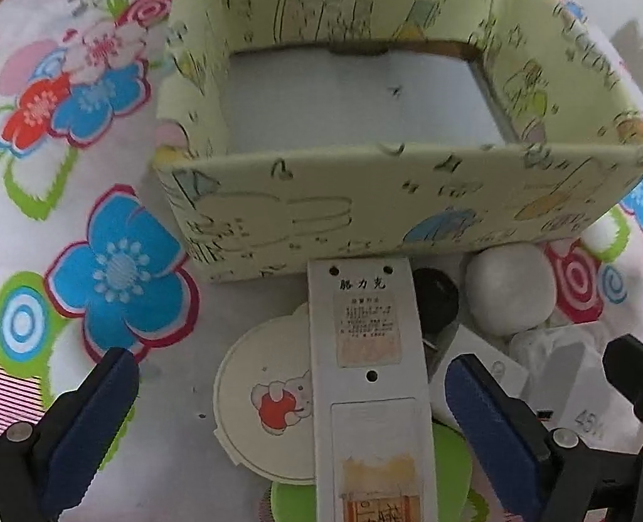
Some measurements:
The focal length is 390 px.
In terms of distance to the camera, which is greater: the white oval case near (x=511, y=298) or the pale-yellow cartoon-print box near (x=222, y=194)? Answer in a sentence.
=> Of the two, the white oval case near (x=511, y=298) and the pale-yellow cartoon-print box near (x=222, y=194), the farther is the white oval case.
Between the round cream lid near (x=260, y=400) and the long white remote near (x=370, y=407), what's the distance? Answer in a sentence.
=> The real-world distance between the round cream lid near (x=260, y=400) and the long white remote near (x=370, y=407) is approximately 47 millimeters.
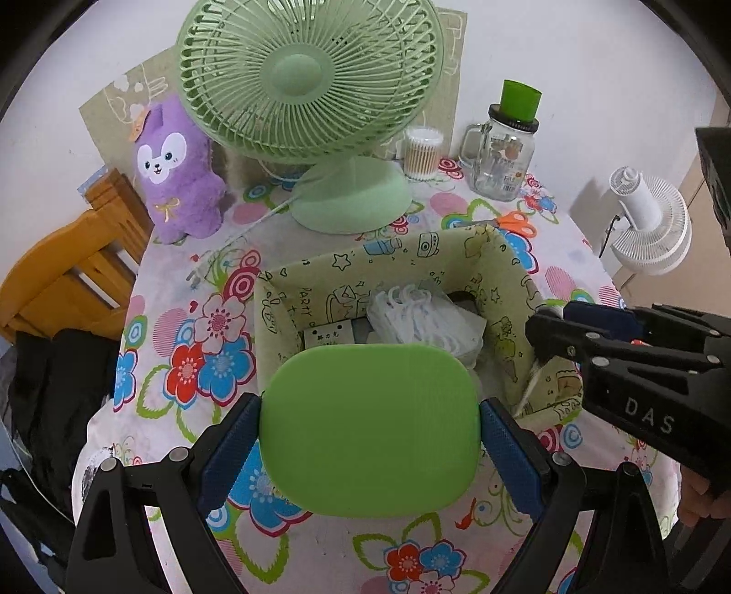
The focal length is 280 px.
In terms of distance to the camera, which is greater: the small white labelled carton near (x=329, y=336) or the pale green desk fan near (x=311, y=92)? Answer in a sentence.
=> Of the two, the small white labelled carton near (x=329, y=336) and the pale green desk fan near (x=311, y=92), the farther is the small white labelled carton.
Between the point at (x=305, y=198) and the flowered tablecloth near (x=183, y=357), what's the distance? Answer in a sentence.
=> The real-world distance between the point at (x=305, y=198) and the flowered tablecloth near (x=183, y=357) is approximately 254 millimeters.
